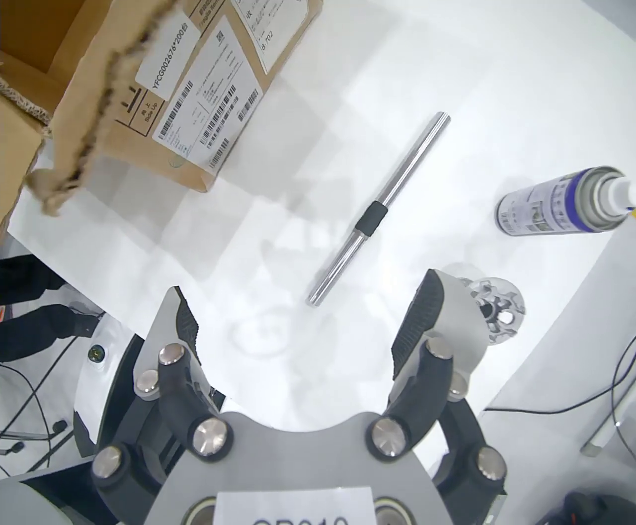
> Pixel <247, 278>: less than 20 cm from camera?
No
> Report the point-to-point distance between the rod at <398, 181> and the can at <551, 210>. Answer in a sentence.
Taking depth into account, the rod at <398, 181> and the can at <551, 210> are 12.4 cm apart.
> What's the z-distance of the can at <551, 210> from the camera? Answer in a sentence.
From the look of it, the can at <551, 210> is 16.1 cm from the camera.
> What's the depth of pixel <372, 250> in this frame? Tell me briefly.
The picture puts pixel <372, 250> at a depth of 25.7 cm.
